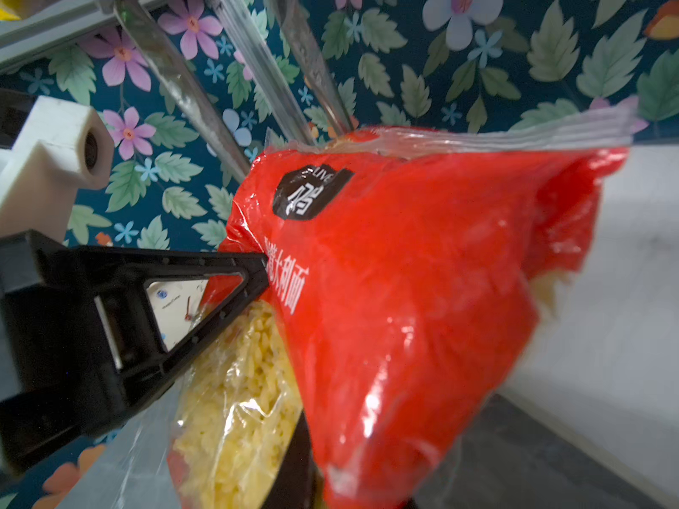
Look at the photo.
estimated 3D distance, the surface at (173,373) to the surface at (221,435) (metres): 0.04
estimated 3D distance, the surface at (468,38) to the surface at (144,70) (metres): 0.46
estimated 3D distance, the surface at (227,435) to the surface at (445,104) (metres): 0.44
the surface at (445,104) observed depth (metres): 0.41
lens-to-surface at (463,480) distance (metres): 0.18
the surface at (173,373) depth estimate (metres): 0.11
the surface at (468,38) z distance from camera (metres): 0.34
